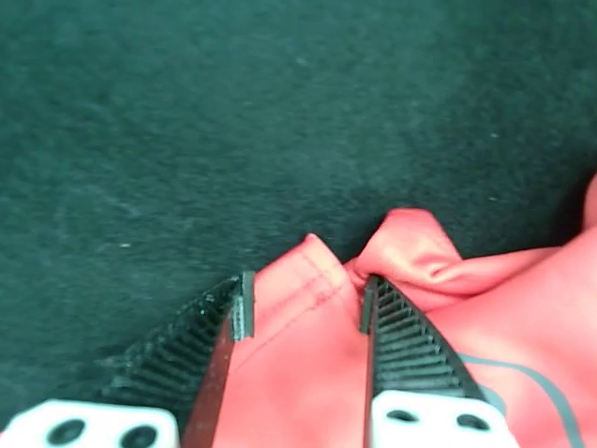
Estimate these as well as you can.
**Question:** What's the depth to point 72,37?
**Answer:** 135 mm

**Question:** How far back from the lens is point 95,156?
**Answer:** 144 mm

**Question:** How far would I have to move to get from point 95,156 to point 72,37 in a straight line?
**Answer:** 38 mm

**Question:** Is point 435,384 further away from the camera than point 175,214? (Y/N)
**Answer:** N

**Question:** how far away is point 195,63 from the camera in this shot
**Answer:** 141 mm

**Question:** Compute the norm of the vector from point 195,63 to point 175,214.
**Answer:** 52 mm

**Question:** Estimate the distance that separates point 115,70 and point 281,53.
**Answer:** 55 mm

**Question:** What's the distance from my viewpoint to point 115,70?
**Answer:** 138 mm

